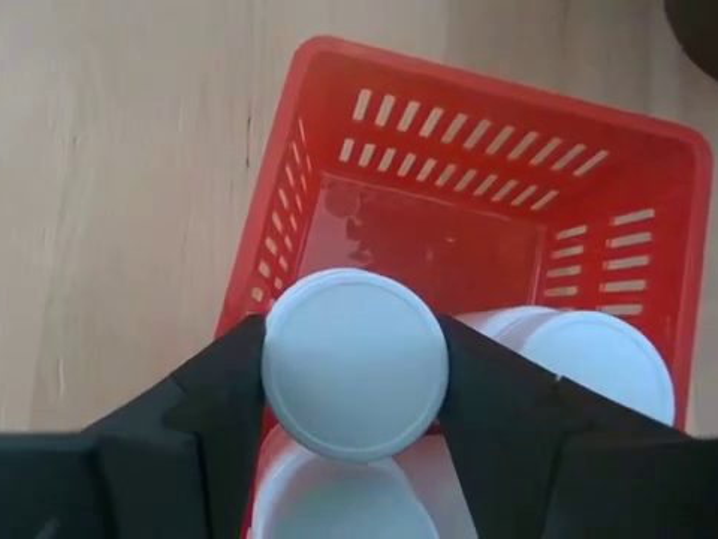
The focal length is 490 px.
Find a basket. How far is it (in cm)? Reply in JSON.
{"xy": [453, 180], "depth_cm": 16.8}
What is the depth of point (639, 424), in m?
0.063
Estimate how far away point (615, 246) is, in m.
0.144
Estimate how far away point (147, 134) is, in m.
0.181
